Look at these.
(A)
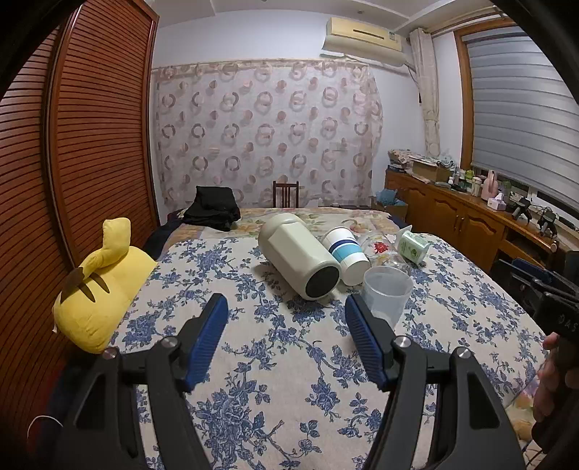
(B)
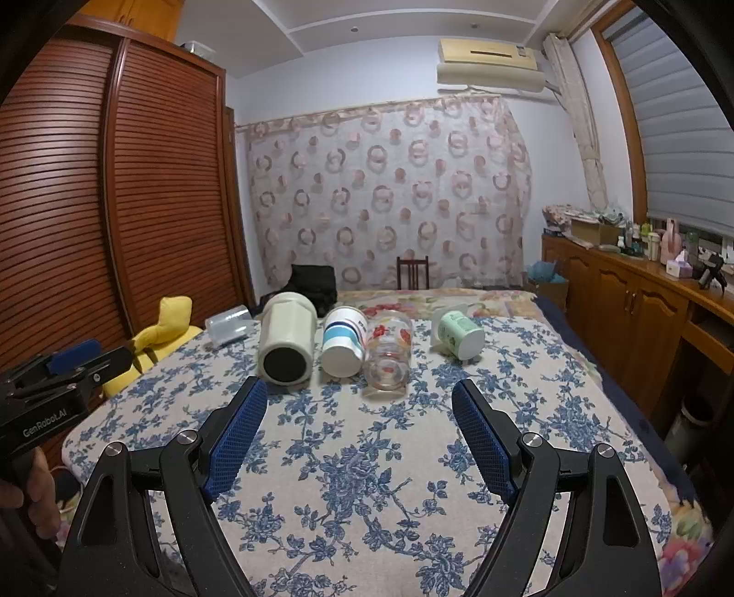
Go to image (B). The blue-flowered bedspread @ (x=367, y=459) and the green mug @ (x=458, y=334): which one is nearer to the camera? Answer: The blue-flowered bedspread
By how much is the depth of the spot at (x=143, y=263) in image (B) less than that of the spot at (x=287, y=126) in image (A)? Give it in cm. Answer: 112 centimeters
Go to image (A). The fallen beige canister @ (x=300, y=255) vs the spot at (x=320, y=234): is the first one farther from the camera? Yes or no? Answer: No
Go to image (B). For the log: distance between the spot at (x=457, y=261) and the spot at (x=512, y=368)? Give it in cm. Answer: Around 191 centimeters
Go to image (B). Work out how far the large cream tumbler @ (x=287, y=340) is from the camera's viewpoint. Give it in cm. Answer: Around 33 centimeters
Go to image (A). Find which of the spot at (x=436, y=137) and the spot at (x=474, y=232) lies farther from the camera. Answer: The spot at (x=436, y=137)
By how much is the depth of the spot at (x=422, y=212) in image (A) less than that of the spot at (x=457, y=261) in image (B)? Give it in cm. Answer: 47 centimeters
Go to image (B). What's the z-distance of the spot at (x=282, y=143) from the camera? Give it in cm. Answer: Around 202 centimeters
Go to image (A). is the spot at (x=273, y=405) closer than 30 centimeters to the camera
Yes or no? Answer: Yes
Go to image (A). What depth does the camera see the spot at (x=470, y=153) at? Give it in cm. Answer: Around 140 centimeters
